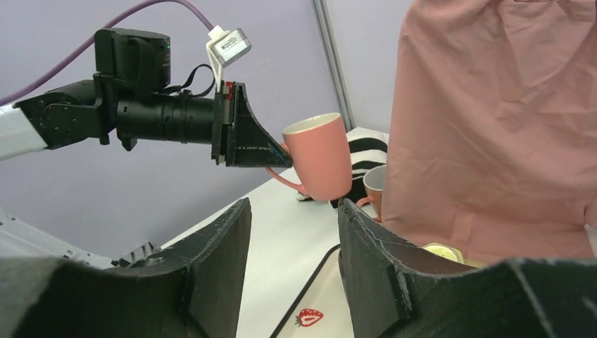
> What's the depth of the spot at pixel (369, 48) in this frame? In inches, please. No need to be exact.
I'd say 32 in.
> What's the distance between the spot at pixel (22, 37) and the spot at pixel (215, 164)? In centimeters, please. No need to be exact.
~47 cm
